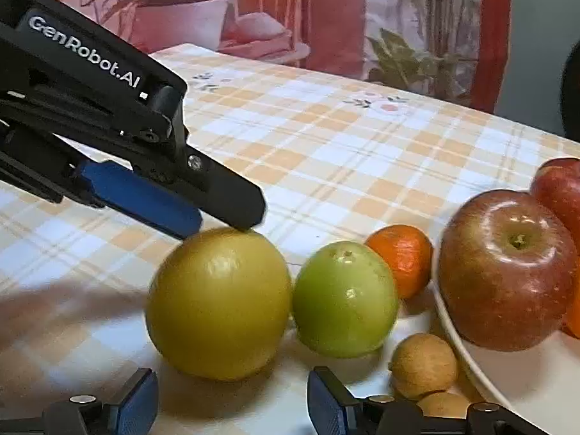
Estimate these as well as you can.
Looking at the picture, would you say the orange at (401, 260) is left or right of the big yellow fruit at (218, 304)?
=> right
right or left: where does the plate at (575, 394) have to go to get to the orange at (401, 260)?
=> left
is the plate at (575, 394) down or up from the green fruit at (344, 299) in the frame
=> down
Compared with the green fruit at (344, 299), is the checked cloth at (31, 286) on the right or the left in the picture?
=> left
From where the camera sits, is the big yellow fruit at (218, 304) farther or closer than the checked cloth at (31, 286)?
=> closer
